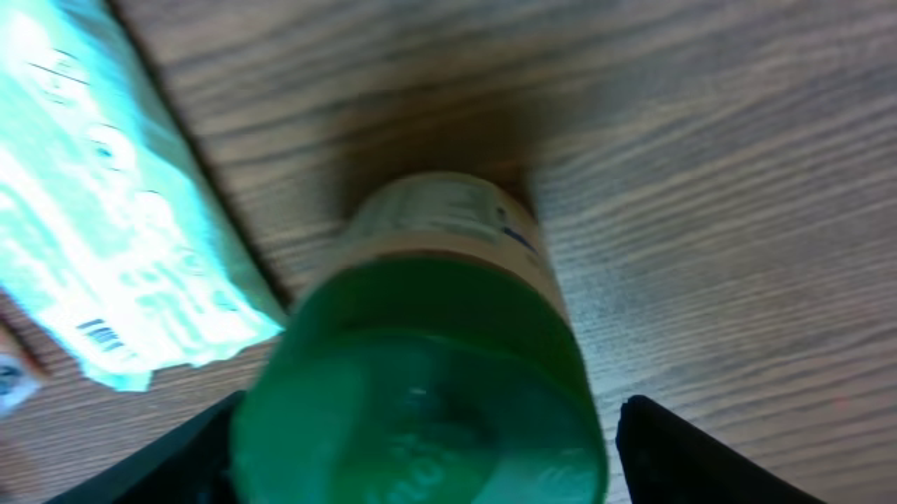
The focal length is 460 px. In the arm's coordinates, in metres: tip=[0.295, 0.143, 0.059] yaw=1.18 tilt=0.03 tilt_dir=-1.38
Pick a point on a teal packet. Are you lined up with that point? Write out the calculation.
Teal packet: at (129, 272)
Where the gripper would land: (450, 268)
Gap right in the picture ≈ -0.098 m
Gap up in the picture ≈ 0.007 m
Picture right, in the arm's axes = (cos(yaw), sin(yaw)) = (cos(1.18), sin(1.18)) = (0.381, 0.925)
Picture up, in the arm's axes = (-sin(yaw), cos(yaw)) = (-0.925, 0.381)
Move = gap right * picture right + gap up * picture up = -0.098 * (0.381, 0.925) + 0.007 * (-0.925, 0.381) = (-0.044, -0.088) m
Goal = tip + move = (0.295, 0.143) + (-0.044, -0.088) = (0.251, 0.055) m
Length of the move = sqrt((-0.044)^2 + (-0.088)^2) = 0.098 m
Lined up (within 0.02 m)? 0.098 >= 0.02, so no
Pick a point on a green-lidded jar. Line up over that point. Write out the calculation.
Green-lidded jar: at (418, 401)
Where the gripper would land: (450, 268)
Gap right in the picture ≈ -0.003 m
Gap up in the picture ≈ 0.023 m (measured parallel to the ground, though from here the point appears below the landing spot)
Picture right, in the arm's axes = (cos(yaw), sin(yaw)) = (cos(1.18), sin(1.18)) = (0.381, 0.925)
Picture up, in the arm's axes = (-sin(yaw), cos(yaw)) = (-0.925, 0.381)
Move = gap right * picture right + gap up * picture up = -0.003 * (0.381, 0.925) + 0.023 * (-0.925, 0.381) = (-0.022, 0.006) m
Goal = tip + move = (0.295, 0.143) + (-0.022, 0.006) = (0.273, 0.149) m
Length of the move = sqrt((-0.022)^2 + 0.006^2) = 0.023 m
Lined up before moving (within 0.02 m)? 0.023 >= 0.02, so no
